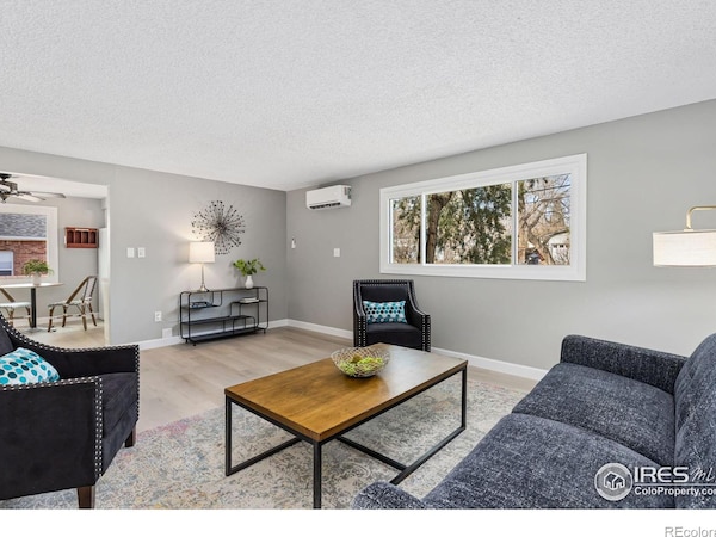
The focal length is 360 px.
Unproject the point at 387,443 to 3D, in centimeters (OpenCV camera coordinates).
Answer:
(18, 108, 221)

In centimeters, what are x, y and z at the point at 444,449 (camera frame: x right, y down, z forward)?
(52, 108, 215)

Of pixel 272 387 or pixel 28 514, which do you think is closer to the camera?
pixel 28 514

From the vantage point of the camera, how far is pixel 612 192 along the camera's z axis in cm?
297

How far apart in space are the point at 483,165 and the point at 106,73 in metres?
3.23

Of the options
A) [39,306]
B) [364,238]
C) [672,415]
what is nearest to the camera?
[672,415]

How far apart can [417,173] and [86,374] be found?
3.64 m

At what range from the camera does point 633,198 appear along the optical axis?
2.88m

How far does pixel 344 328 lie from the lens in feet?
16.9

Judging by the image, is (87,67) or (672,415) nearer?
(672,415)

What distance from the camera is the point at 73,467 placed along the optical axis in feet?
4.94

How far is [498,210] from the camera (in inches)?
148

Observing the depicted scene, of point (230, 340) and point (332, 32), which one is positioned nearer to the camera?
point (332, 32)

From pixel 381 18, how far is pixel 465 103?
1.14m

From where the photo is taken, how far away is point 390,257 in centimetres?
468

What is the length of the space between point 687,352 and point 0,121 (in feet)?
18.6

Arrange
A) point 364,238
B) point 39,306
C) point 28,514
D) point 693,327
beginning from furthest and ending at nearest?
point 39,306, point 364,238, point 693,327, point 28,514

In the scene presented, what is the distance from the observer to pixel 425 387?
82.2 inches

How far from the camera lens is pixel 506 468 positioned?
3.92ft

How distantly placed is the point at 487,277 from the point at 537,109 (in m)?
1.66

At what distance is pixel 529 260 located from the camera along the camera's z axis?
3524 millimetres

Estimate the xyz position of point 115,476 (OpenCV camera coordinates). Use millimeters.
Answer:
(-1268, 1087, 1879)

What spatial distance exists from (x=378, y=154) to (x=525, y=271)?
1.95 metres
